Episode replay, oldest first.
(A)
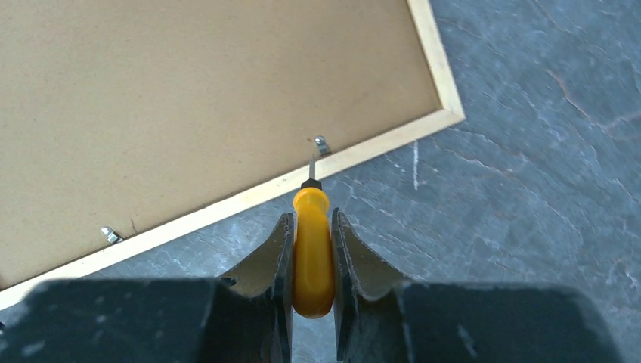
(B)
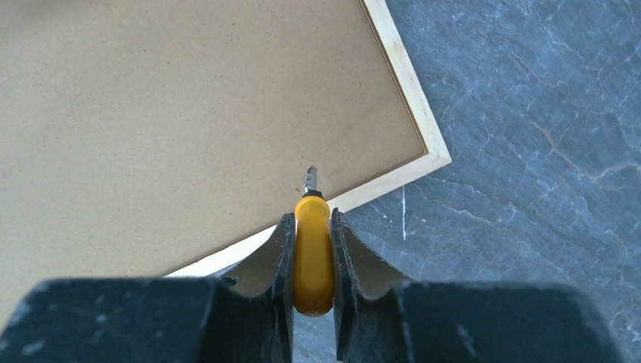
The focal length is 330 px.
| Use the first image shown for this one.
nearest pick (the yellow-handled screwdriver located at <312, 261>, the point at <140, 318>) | The point at <140, 318>. |
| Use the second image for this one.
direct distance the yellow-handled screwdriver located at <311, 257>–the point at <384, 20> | 22.8 cm. |
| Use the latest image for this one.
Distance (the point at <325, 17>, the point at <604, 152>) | 26.9 cm. |
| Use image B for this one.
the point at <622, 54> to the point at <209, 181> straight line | 36.6 cm. |
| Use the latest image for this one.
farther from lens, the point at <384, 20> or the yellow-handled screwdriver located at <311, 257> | The point at <384, 20>. |
